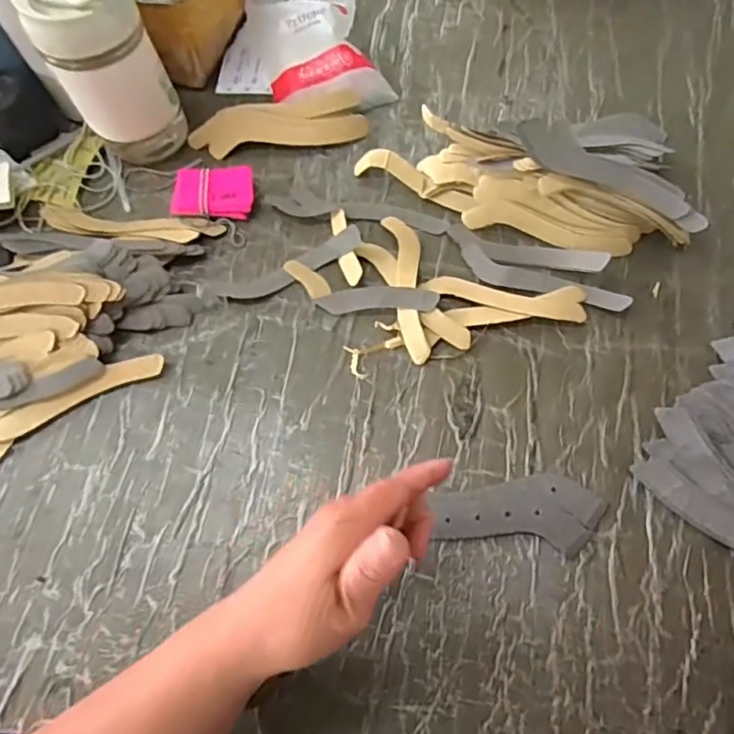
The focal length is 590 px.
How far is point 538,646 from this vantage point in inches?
14.99

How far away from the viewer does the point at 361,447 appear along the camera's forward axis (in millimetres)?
457

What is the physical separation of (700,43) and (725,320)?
0.348 meters

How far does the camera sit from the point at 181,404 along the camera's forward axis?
49.0 centimetres

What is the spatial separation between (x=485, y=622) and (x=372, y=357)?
21.5 cm

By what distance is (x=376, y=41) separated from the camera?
64.0 cm

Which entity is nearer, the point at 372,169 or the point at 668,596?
the point at 668,596

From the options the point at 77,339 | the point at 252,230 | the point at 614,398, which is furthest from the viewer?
the point at 252,230

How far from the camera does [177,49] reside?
1.931 ft

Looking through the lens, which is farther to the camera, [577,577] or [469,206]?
[469,206]

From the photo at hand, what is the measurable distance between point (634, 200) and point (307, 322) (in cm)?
29.4

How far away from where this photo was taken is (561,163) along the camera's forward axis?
0.476 meters

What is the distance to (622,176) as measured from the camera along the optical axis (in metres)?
0.476

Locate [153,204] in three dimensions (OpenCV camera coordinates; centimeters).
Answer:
(-19.2, -15.1, 57.8)

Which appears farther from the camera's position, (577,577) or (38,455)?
(38,455)

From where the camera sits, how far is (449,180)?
535 mm

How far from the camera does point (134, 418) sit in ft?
1.605

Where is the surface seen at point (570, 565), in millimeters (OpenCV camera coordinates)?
(142, 137, 399)

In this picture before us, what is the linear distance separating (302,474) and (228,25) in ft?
1.572

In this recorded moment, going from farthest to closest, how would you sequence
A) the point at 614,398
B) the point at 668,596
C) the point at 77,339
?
the point at 77,339 → the point at 614,398 → the point at 668,596

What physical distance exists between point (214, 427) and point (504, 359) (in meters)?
0.232

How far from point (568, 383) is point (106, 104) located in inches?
17.70

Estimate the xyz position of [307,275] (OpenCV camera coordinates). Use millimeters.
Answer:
(-48, -80, 521)
